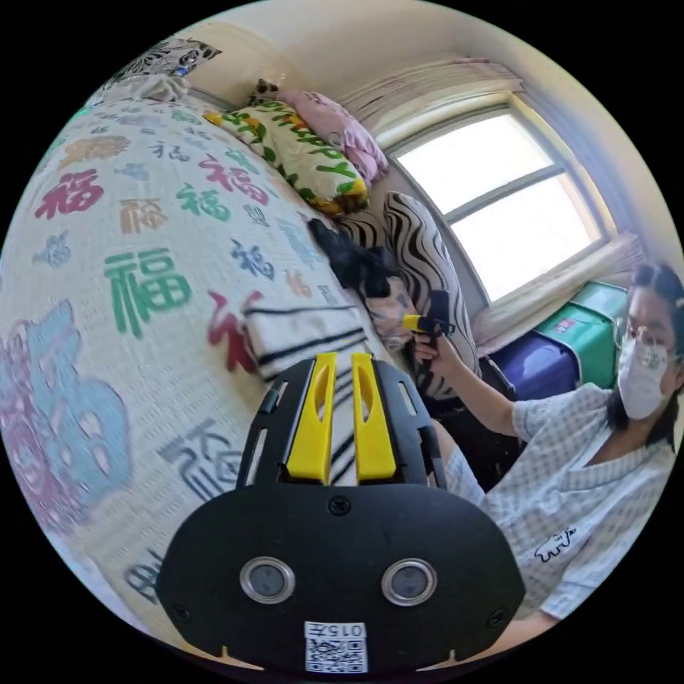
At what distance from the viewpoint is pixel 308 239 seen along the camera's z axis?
20.74 inches

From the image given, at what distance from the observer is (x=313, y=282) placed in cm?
43.1

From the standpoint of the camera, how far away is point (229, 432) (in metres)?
0.16

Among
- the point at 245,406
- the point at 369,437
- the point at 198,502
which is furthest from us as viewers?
the point at 245,406

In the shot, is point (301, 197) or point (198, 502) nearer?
point (198, 502)

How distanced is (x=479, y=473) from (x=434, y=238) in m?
1.17

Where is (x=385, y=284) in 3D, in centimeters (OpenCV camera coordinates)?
(13.8, -22.8, 66.3)

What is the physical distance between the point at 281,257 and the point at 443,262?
2.308 feet

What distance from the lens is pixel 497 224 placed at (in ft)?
3.43

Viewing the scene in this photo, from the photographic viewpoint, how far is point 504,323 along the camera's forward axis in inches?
37.21

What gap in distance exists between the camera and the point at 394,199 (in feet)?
2.71

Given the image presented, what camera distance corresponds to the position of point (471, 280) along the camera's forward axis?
1108 millimetres

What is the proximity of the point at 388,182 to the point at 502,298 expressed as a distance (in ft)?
3.55

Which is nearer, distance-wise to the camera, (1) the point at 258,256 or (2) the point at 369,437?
(2) the point at 369,437

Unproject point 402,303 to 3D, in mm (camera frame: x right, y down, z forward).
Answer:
(204, -171, 698)

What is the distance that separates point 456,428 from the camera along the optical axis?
744 mm

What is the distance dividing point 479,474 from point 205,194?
1.39 metres

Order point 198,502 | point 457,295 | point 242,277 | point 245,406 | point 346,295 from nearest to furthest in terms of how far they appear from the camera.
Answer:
point 198,502 → point 245,406 → point 242,277 → point 346,295 → point 457,295

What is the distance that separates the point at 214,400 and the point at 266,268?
0.24m

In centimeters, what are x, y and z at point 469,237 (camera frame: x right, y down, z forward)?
(91.6, -83.2, 117.2)

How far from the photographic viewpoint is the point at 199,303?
7.37 inches

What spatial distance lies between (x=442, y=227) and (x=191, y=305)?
1442 millimetres

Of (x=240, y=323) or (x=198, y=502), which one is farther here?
(x=240, y=323)
